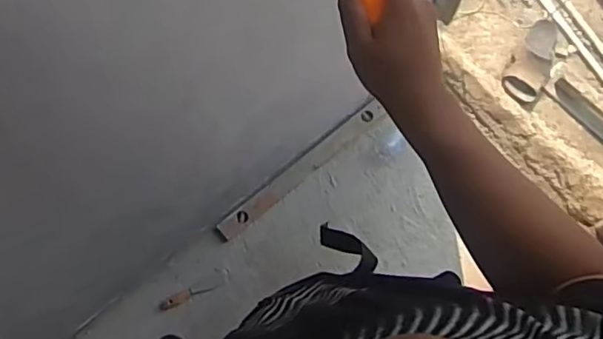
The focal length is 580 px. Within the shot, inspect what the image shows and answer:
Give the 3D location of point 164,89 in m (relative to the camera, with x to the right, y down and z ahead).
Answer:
(-0.189, -0.110, 0.798)

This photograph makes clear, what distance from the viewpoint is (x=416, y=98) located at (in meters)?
0.488

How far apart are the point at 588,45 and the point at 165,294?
147.2 cm

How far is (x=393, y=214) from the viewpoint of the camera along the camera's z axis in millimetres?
1646

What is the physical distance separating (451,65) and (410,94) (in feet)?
4.193

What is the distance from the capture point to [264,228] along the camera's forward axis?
1.631 metres

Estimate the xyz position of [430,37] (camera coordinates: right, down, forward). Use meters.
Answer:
(0.105, -0.108, 0.469)

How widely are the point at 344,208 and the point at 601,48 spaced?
936 millimetres

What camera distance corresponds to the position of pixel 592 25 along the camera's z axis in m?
1.802

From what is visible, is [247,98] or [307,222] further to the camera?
[307,222]

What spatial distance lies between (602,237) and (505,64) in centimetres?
56.6

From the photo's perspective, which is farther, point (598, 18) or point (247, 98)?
point (598, 18)

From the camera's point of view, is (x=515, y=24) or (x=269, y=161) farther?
(x=515, y=24)

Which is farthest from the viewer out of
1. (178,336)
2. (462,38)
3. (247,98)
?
(462,38)

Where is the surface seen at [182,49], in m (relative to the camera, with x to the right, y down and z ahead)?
(-0.152, -0.154, 0.739)

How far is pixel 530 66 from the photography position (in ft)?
5.527

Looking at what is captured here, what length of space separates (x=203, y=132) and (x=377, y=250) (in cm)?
80.6

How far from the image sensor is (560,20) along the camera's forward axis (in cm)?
178.8

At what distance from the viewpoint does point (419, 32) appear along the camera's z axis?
1.519 ft

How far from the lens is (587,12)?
5.948 ft

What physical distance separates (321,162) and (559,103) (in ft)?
2.406

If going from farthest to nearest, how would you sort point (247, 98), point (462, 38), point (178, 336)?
1. point (462, 38)
2. point (178, 336)
3. point (247, 98)

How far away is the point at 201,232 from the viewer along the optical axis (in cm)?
159.9
